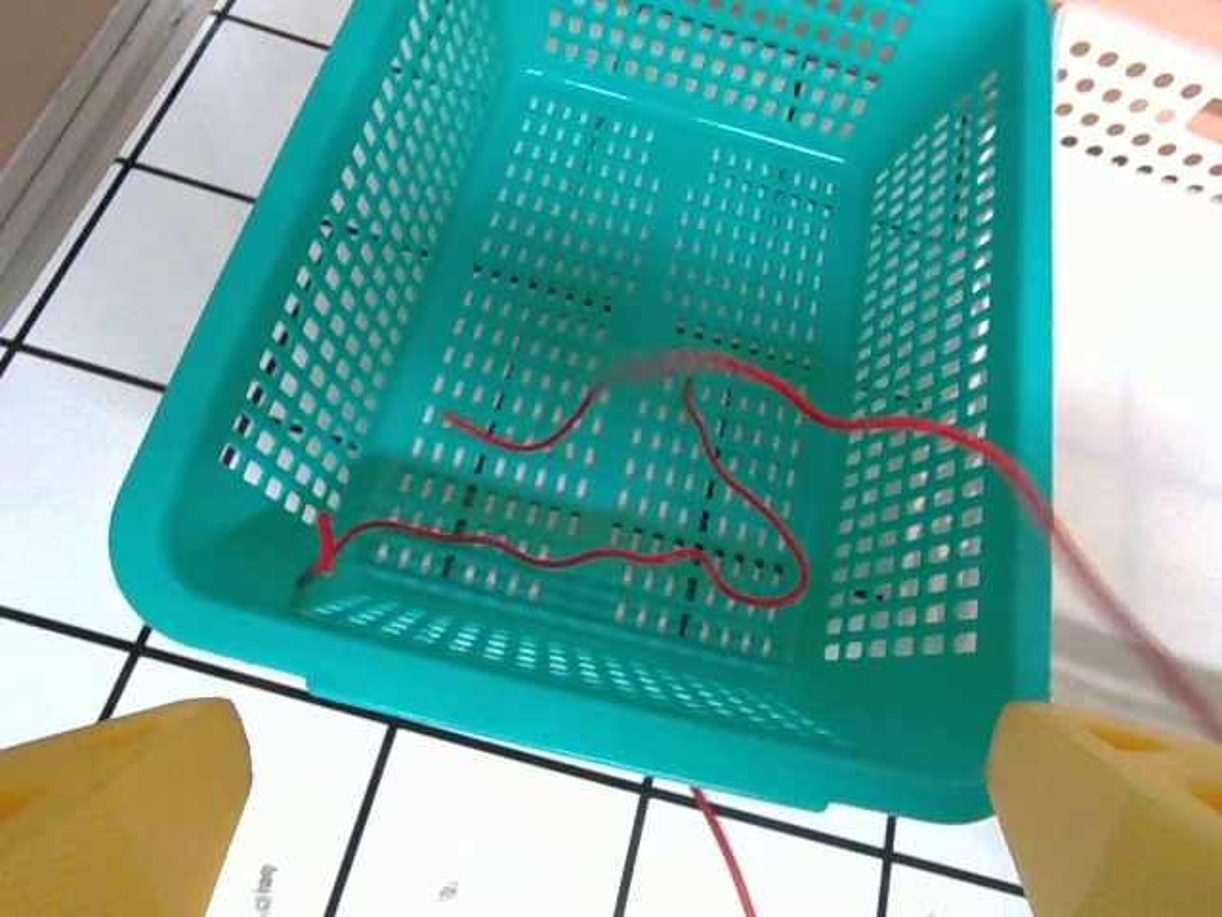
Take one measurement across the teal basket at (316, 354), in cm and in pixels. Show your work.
Actual span ≈ 27.4 cm
Edges: (157, 412), (1051, 412)
Span in pixels = 1051 - 157 = 894 px
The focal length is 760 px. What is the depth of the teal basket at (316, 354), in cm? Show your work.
Depth = focal length · actual span / span in pixels = 760 · 27.4 / 894 = 23.3 cm
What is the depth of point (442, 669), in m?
0.194
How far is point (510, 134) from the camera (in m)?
0.378
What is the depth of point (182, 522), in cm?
20.0
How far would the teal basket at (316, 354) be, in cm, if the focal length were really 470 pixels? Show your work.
Depth = focal length · actual span / span in pixels = 470 · 27.4 / 894 = 14.4 cm
